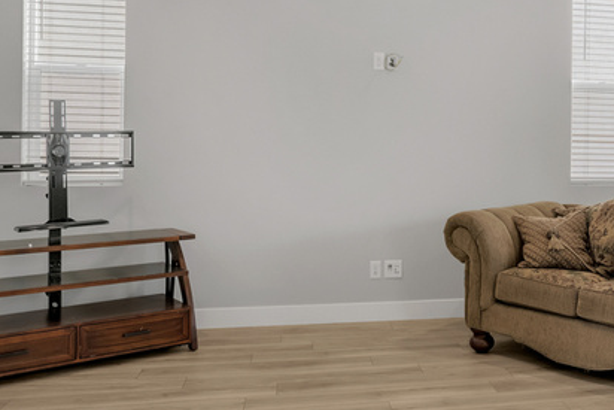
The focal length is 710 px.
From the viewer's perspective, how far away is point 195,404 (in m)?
3.46

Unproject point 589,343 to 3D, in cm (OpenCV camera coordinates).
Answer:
(141, 69, 340)

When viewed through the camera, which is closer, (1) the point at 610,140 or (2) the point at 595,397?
(2) the point at 595,397

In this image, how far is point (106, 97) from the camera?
459cm

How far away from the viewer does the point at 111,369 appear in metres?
4.07

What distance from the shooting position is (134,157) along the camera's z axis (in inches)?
180

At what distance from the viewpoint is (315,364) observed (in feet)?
12.8

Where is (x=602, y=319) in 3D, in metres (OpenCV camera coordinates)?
(1.45, 0.57, 3.34)

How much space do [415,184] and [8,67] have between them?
249 cm

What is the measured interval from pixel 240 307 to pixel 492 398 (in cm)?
191

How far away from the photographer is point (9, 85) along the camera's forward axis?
4547 mm

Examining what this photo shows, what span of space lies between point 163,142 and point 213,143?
0.96ft

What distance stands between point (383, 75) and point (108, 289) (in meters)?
2.12

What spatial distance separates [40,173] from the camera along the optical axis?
4583mm

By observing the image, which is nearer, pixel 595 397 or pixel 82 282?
pixel 595 397

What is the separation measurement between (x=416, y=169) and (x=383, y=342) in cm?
113

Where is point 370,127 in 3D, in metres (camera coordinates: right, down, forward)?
(0.43, -0.51, 4.62)

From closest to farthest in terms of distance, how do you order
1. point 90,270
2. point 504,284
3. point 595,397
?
point 595,397
point 504,284
point 90,270

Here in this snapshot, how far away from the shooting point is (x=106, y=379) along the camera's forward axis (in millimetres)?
3905

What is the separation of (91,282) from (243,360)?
2.95 feet

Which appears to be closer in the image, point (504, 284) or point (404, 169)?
point (504, 284)

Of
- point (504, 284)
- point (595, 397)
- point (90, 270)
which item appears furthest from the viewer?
point (90, 270)

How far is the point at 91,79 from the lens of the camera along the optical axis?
4570mm
